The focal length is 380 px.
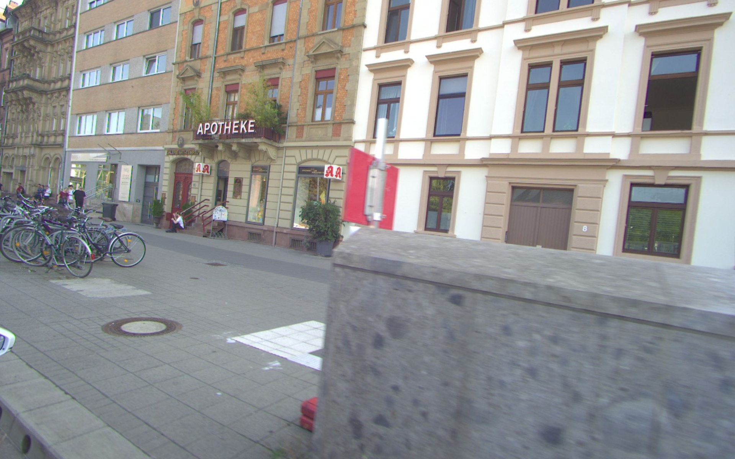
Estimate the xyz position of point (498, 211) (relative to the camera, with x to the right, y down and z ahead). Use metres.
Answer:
(4.14, -0.87, 12.08)

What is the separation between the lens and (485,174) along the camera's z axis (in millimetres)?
12563

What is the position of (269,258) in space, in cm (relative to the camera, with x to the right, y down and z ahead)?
(-347, 62, 1313)

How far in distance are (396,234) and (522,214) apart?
11.1 m

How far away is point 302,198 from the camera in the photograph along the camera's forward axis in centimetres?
1695

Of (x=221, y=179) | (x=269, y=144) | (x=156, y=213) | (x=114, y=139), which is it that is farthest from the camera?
(x=114, y=139)

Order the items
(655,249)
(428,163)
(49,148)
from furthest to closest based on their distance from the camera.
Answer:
(49,148)
(428,163)
(655,249)

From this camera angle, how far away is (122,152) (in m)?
24.6

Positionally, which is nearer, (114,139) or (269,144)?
(269,144)

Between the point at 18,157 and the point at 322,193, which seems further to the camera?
the point at 18,157

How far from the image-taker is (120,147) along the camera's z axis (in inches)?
975

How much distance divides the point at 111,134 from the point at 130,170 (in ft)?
13.3

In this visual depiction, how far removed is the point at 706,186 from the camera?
9.71 metres

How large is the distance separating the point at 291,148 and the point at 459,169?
7.71 metres

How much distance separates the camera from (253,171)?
18011 millimetres

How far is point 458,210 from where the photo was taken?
13008mm

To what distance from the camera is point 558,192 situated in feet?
38.2

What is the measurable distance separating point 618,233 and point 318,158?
11.1 metres

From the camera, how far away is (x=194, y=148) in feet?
66.7

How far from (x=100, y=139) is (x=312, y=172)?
19394 mm

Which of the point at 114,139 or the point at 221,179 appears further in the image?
the point at 114,139

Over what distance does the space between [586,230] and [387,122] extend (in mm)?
10481

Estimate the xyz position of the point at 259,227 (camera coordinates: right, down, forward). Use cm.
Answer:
(-515, -54, 1772)
